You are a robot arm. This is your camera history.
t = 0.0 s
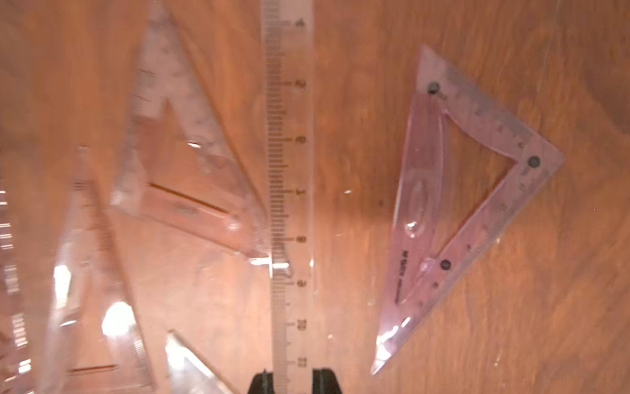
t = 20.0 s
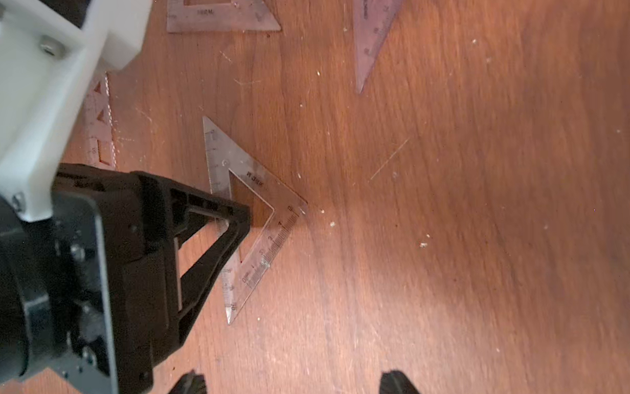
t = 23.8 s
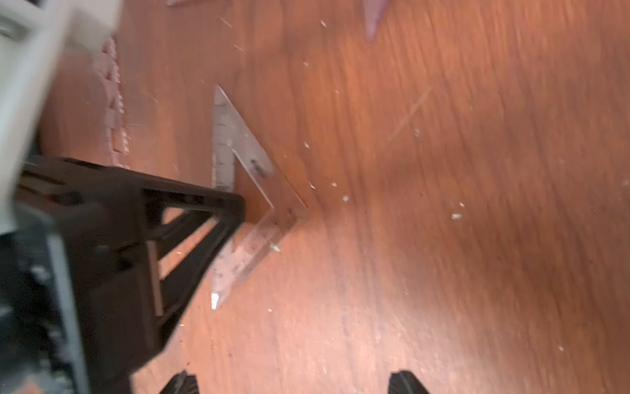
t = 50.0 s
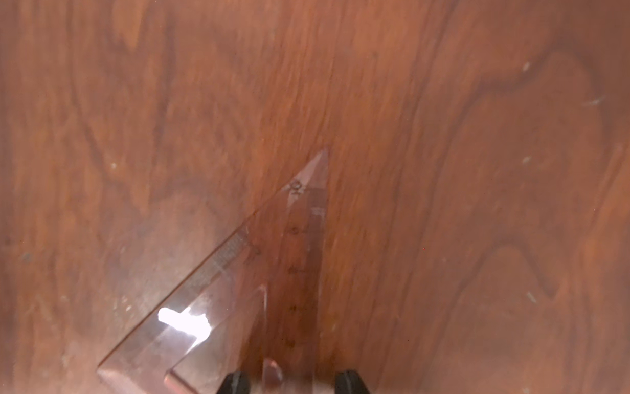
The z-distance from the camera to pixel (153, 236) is 3.5 inches.
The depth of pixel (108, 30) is 3.0 inches.
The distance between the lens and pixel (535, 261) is 3.7 inches.
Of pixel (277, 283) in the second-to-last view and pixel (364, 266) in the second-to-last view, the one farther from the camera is pixel (277, 283) in the second-to-last view.
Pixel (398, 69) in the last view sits 3.2 inches from the camera.
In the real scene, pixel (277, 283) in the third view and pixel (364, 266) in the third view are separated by 1.9 inches, point to point.
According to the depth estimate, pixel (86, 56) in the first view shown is 5.5 inches from the camera.
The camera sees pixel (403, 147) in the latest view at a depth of 3.4 inches.
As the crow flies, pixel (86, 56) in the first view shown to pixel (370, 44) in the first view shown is 4.6 inches.
